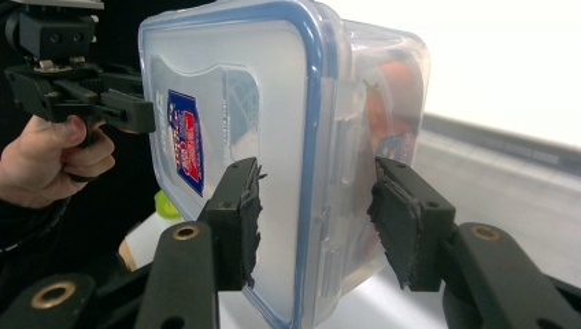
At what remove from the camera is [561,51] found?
1.123 feet

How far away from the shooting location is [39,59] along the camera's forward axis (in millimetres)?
234

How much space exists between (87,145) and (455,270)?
30.4 cm

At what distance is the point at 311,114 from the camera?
0.084 metres

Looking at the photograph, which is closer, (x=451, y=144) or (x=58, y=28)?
(x=58, y=28)

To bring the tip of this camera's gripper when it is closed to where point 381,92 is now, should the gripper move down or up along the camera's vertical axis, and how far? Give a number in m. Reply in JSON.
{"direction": "up", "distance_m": 0.030}

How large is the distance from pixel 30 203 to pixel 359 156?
13.63 inches

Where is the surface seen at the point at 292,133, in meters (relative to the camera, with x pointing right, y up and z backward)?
(0.001, 0.010, -0.094)

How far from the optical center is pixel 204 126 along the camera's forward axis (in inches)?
6.82

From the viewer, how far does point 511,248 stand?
6.1 cm

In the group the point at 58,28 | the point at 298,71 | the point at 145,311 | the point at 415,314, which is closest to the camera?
the point at 145,311

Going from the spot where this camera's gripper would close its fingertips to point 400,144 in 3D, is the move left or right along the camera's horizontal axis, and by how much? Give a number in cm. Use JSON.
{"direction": "right", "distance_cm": 3.6}

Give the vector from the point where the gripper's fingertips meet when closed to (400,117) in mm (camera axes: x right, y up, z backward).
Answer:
(33, 24, 0)

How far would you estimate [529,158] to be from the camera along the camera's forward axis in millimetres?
319

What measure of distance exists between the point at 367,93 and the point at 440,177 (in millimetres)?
294

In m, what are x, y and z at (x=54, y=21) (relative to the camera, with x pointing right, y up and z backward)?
(-0.187, 0.113, -0.235)

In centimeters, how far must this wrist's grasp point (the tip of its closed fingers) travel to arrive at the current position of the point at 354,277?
4.9

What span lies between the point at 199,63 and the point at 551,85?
1.324 feet

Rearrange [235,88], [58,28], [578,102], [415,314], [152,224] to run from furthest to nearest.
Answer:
[152,224] → [578,102] → [415,314] → [58,28] → [235,88]

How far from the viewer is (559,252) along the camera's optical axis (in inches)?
9.89

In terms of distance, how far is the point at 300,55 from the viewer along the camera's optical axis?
0.084 m

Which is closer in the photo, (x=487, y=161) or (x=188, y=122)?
(x=188, y=122)

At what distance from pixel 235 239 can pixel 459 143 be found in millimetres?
371

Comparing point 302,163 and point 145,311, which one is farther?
point 302,163

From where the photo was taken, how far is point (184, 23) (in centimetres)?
16.5

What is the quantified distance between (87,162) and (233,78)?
0.222 meters

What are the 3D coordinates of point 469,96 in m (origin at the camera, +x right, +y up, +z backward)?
(0.248, 0.093, -0.409)
